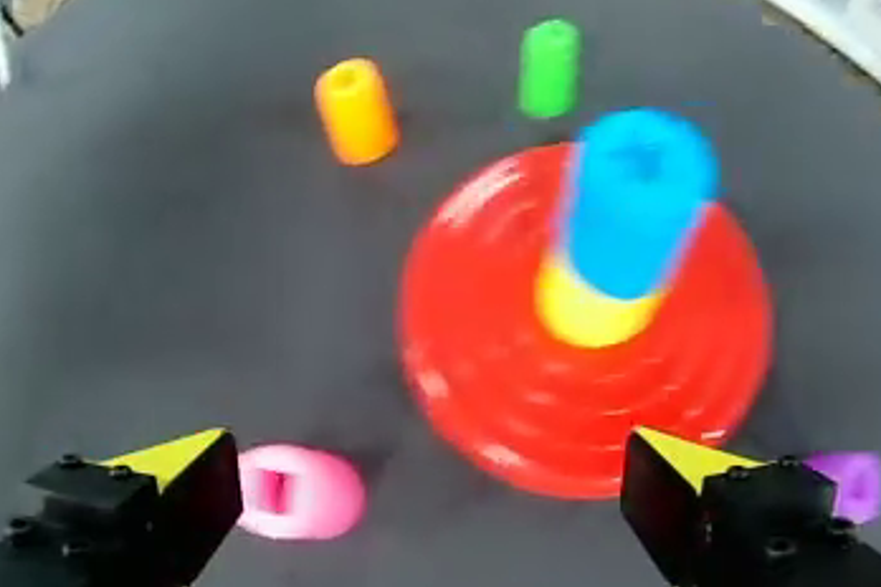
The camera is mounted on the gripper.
Query: From this photo, how wide is the orange cylinder at column 353, row 97?
A) 71 mm
B) 38 mm
C) 136 mm
Result: B)
Query: the orange cylinder at column 353, row 97 or the purple cylinder at column 859, row 471 nearer to camera
A) the orange cylinder
B) the purple cylinder
Result: B)
Query: Any idea how far the green cylinder at column 548, row 59 is from the blue cylinder at column 644, row 173?
A) 71 mm
B) 154 mm
C) 33 mm
Result: B)
Query: How far off is the blue cylinder at column 644, row 173 from whoever took this picture?
A) 138 mm
B) 286 mm
C) 593 mm
D) 67 mm
Result: A)
